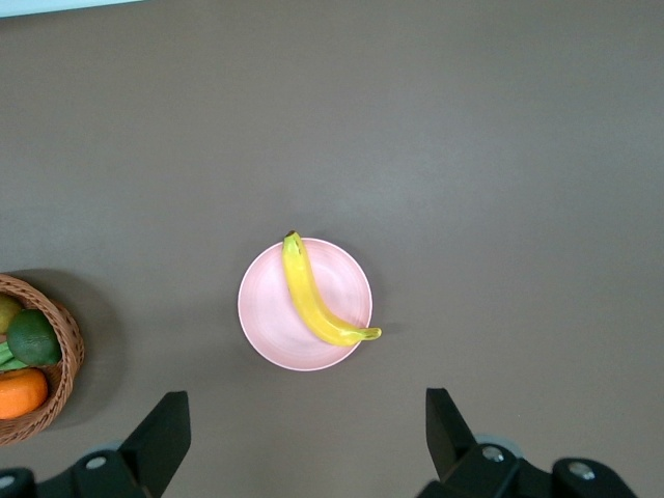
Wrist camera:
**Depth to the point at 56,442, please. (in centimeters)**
62.5 cm

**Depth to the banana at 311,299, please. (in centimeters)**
57.0 cm

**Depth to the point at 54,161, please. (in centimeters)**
60.4 cm

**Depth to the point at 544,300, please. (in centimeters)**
61.2 cm

